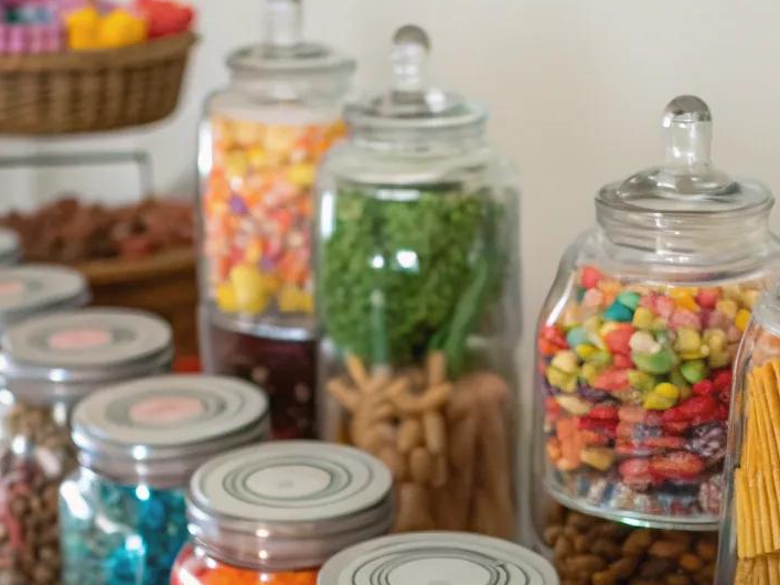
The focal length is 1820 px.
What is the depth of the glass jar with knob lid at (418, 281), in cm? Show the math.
Endpoints: (415, 24), (415, 532)
Physical size: about 36.3 cm
Size in the image = 532 - 24 = 508 px
Depth = focal length * physical size / size in the image = 1820 * 36.3 / 508 = 130.1 cm
